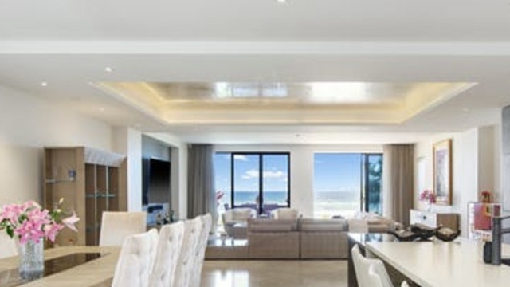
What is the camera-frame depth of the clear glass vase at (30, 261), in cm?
290.0
